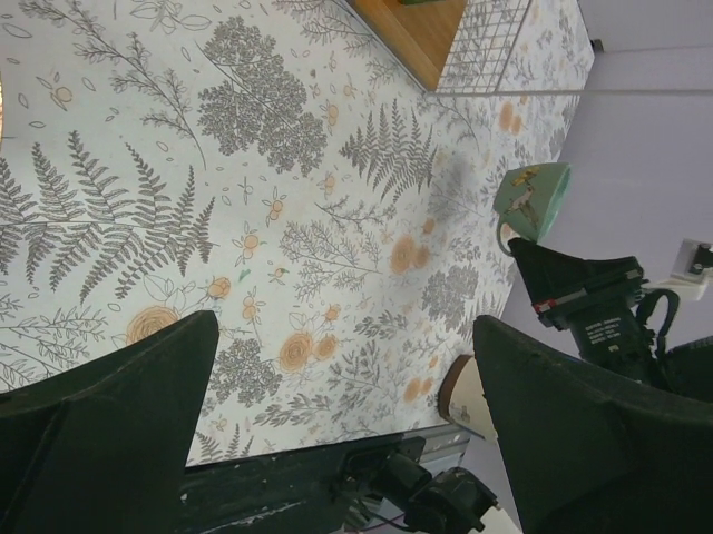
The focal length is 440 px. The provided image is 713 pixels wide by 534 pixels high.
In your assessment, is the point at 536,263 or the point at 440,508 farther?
the point at 440,508

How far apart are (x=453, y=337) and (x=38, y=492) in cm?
64.7

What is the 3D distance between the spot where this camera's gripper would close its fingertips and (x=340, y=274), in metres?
0.289

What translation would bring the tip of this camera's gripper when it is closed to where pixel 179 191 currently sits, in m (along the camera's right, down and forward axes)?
(-0.112, -0.071, 0.145)

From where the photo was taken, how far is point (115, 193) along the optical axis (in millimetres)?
265

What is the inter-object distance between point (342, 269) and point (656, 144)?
24.99 inches

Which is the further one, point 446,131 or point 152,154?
point 446,131

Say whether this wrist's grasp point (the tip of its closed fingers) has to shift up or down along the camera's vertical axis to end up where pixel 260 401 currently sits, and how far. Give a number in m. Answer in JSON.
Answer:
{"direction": "down", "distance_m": 0.103}

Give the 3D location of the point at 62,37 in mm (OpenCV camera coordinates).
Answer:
(-149, -122, 225)

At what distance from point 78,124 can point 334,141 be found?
20.1cm

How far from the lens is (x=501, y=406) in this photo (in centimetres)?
12.2

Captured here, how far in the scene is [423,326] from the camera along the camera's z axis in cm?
59.4

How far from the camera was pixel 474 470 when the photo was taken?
82.6 centimetres

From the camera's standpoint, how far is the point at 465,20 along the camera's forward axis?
0.471 metres

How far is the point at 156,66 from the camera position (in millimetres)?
262

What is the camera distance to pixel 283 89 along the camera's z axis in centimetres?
33.1

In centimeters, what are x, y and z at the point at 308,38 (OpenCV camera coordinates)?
(-3.1, -17.9, 33.4)

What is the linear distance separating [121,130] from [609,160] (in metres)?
0.792

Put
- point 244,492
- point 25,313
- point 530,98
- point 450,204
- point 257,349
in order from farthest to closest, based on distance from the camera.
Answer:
point 530,98
point 450,204
point 244,492
point 257,349
point 25,313

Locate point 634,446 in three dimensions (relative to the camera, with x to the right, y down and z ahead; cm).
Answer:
(4.4, 2.7, 6.7)

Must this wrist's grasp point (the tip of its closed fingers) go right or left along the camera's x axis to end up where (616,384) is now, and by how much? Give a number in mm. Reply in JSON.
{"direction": "right", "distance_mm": 56}

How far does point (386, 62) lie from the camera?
40.3cm

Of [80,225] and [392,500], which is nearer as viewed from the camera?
[80,225]

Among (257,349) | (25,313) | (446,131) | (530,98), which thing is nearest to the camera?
(25,313)

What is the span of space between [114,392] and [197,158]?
24.1 cm

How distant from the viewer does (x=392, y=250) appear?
491 mm

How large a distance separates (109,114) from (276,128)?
0.397 feet
